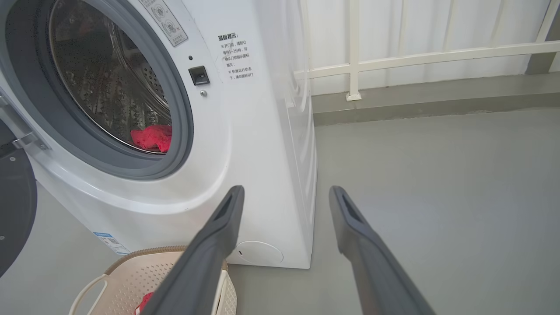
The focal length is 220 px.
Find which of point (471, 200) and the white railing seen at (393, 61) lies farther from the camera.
the white railing seen at (393, 61)
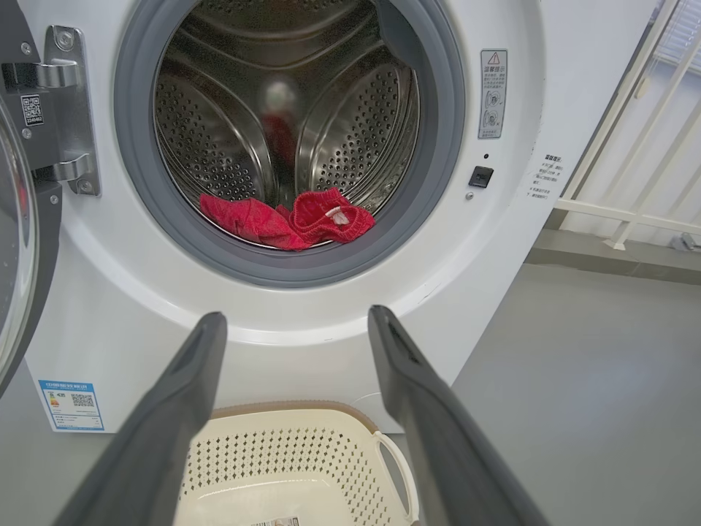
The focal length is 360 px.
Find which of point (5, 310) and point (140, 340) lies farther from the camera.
point (140, 340)
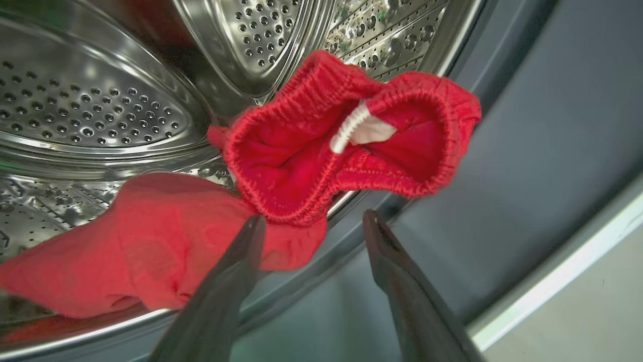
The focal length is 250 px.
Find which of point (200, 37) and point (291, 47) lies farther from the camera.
point (291, 47)
